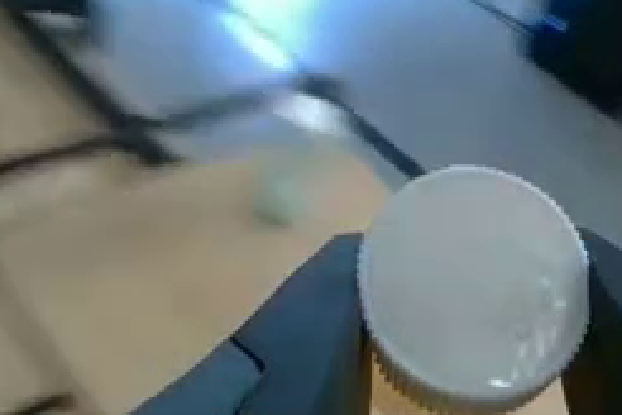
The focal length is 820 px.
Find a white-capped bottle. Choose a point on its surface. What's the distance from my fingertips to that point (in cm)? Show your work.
Where the fingertips would meet: at (470, 264), depth: about 10.9 cm
White-capped bottle: at (474, 289), depth: about 8.9 cm
Forward = object depth - fingertip depth = 8.9 - 10.9 = -2.0 cm
Right of the fingertips: about -0.2 cm
Down from the fingertips: about -0.1 cm
Distance = sqrt(forward^2 + right^2 + down^2) = sqrt((-2.0)^2 + (-0.2)^2 + (-0.1)^2) = 2.0 cm
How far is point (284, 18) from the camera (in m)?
2.674
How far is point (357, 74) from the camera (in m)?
2.555
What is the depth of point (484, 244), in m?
0.091
